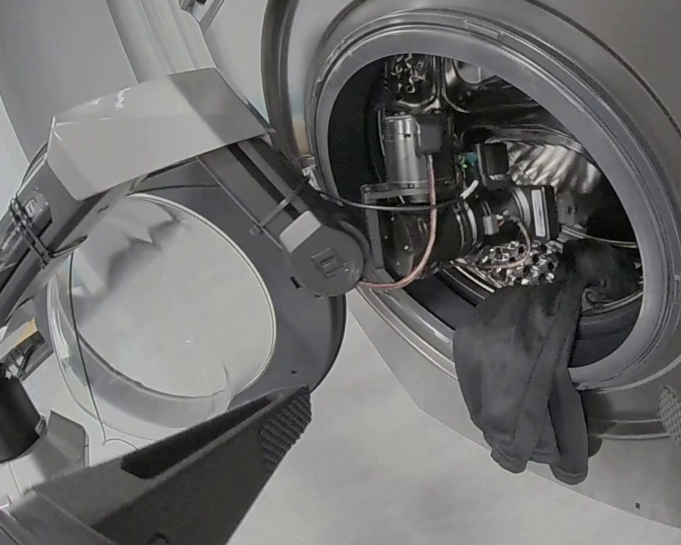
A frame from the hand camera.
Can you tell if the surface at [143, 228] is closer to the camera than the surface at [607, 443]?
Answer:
No.
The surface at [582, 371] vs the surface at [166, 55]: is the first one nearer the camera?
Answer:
Yes.
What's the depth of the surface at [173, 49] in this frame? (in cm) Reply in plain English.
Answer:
191.6 centimetres from the camera.
